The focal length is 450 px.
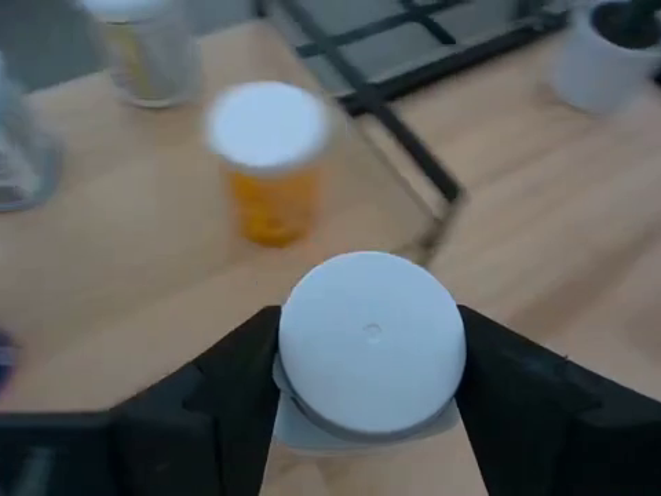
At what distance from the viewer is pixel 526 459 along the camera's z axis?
70 millimetres

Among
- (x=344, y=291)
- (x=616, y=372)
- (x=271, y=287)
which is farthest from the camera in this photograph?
(x=616, y=372)

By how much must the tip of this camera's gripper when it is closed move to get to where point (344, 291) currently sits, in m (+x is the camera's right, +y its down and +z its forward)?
(-0.006, -0.011, -0.016)

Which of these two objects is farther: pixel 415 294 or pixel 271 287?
pixel 271 287

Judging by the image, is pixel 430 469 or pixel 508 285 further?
pixel 508 285

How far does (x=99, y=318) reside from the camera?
0.200 m

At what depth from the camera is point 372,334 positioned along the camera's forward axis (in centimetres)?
9.0

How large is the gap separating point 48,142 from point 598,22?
1.668 ft

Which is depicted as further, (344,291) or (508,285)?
(508,285)

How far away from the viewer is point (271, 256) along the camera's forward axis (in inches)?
8.60

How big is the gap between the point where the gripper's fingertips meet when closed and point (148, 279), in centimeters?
13.9

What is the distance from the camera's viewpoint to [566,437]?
0.061 m

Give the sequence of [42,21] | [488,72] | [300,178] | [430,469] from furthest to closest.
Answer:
[42,21]
[488,72]
[430,469]
[300,178]

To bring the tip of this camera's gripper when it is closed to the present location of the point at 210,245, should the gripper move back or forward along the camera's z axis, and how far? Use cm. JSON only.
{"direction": "forward", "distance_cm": 11.0}

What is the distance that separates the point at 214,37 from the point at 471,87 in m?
0.316

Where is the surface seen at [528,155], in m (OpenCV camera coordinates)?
(0.201, -0.095, 0.456)

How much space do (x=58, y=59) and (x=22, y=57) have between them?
13.3cm

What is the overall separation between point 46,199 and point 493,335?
0.231 meters

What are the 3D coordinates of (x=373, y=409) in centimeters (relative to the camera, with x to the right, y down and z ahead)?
(0.8, 3.0, 8.4)

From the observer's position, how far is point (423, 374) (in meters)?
0.087

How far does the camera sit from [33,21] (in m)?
1.733

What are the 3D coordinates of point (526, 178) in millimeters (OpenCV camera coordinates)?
(194, -69, 441)

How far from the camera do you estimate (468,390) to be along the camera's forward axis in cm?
8.9

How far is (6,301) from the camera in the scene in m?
0.201

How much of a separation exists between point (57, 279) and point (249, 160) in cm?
11.9

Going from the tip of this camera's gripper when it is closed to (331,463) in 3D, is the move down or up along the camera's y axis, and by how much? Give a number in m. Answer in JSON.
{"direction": "down", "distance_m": 0.131}
